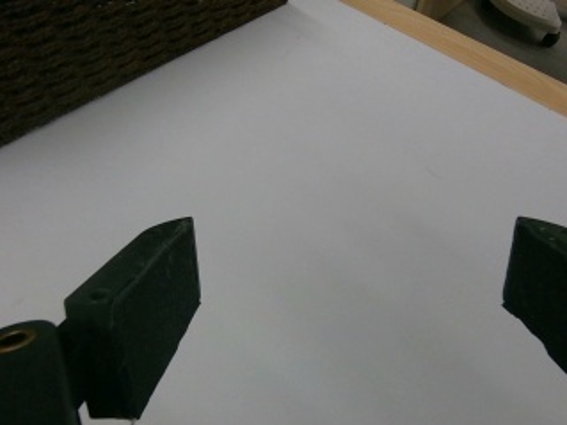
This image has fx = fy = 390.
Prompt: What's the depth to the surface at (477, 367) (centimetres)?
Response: 21.9

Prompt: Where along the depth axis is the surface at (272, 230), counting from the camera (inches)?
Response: 10.6

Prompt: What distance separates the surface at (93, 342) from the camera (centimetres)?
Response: 6.7

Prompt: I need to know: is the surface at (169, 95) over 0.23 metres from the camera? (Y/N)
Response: Y

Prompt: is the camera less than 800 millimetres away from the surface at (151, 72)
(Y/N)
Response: Y

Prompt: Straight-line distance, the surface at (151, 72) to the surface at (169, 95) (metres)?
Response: 0.037

